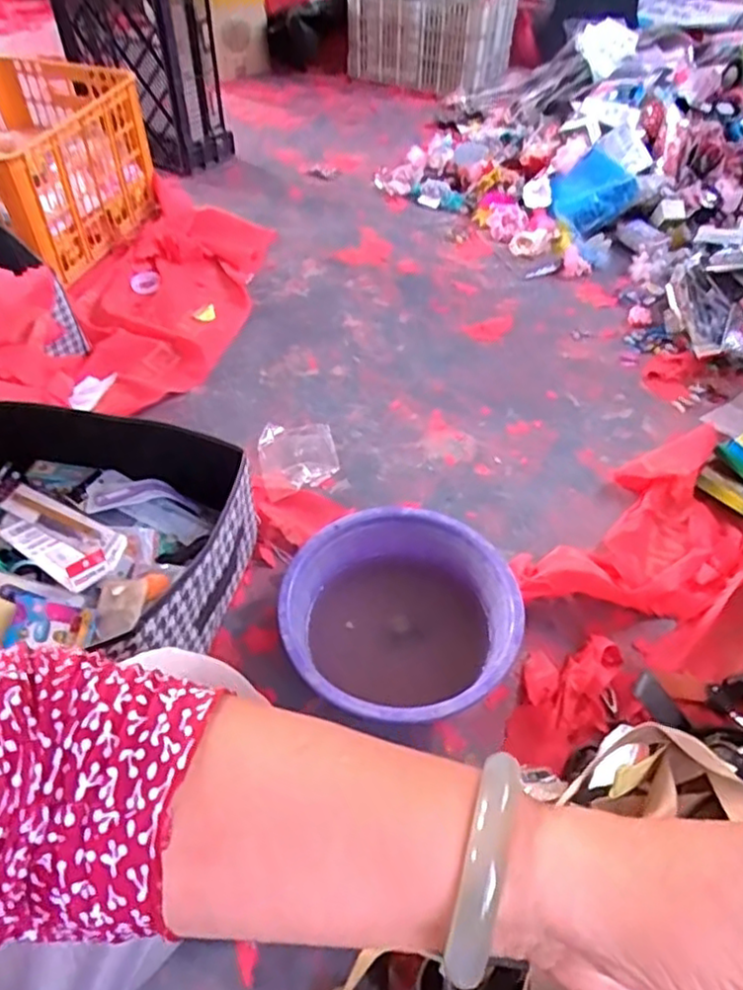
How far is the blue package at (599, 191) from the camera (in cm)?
159.6
